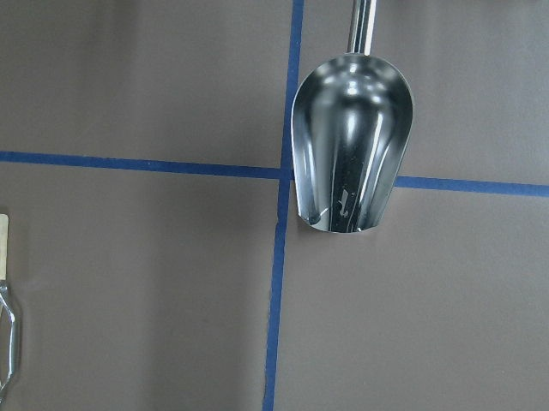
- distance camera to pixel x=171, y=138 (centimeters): 36.9
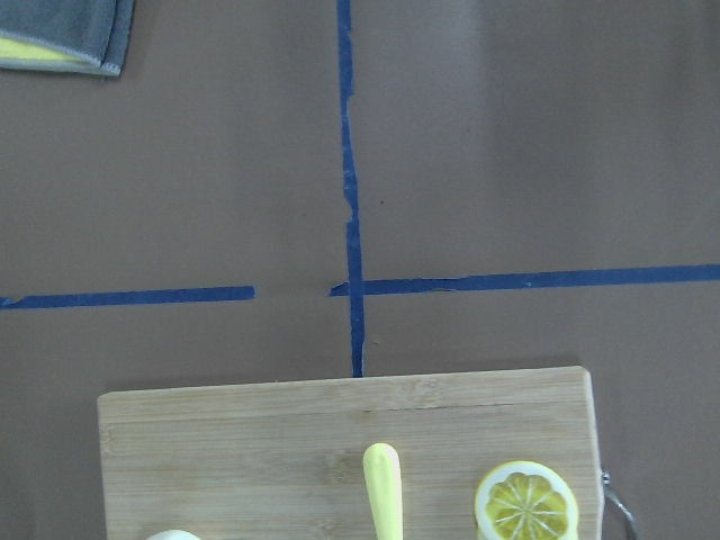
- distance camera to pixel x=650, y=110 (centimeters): 32.7
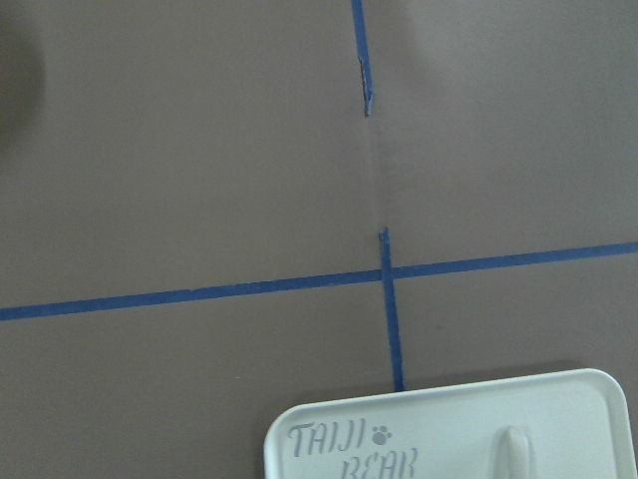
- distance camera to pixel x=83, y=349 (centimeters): 34.4
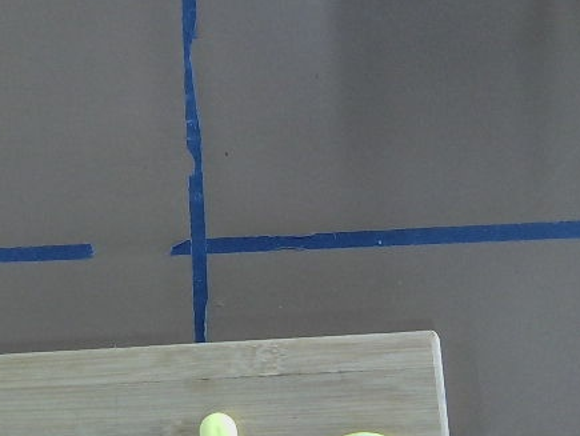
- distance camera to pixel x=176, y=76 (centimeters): 39.3
